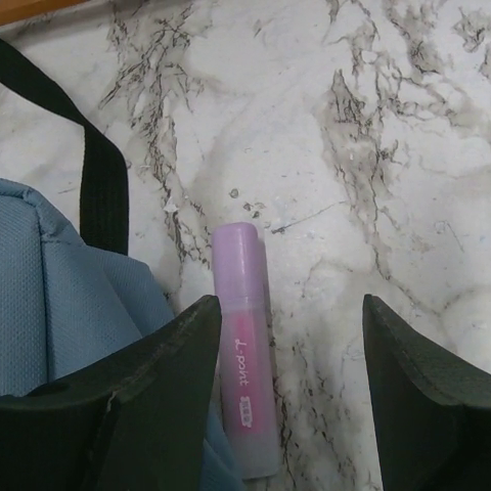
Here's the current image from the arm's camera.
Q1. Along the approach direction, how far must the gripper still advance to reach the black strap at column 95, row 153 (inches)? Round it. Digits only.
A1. 5

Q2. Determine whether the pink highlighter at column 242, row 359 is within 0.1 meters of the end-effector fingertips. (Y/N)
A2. Y.

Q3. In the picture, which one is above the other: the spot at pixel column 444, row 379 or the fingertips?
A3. The fingertips.

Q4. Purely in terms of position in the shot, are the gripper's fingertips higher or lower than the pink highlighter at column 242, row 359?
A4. Higher.

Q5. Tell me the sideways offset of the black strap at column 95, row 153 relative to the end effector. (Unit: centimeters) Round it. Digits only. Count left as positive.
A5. 12

